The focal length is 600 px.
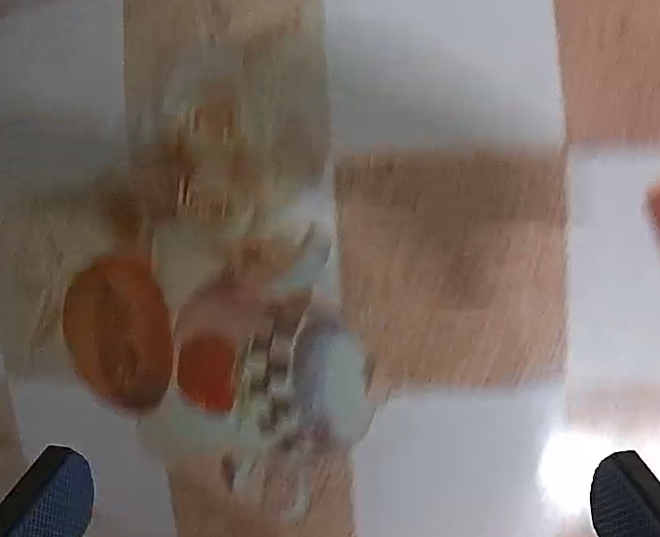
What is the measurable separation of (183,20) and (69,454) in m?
0.121

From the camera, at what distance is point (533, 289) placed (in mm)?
151

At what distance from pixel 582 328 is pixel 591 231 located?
2.6cm

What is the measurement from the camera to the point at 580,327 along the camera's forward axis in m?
0.149

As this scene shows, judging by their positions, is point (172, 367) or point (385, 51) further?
point (172, 367)

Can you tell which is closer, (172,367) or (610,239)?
(610,239)

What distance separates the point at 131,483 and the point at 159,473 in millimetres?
13

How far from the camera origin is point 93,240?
0.569 feet

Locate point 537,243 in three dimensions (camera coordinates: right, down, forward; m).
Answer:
(0.054, -0.007, 0.149)

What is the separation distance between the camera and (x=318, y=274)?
0.530ft

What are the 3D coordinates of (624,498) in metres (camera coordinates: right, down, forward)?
(0.048, 0.038, 0.085)

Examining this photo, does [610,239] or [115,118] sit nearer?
[610,239]

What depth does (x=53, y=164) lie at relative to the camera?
17.2 cm

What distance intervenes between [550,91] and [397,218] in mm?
52

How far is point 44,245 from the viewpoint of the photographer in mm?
177

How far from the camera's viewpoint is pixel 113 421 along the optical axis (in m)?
0.182

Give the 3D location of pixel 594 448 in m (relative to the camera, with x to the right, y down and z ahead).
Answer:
(0.075, 0.051, 0.153)

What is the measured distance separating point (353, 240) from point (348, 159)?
21mm

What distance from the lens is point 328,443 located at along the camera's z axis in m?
0.168

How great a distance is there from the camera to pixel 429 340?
0.520 feet

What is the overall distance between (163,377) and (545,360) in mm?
111
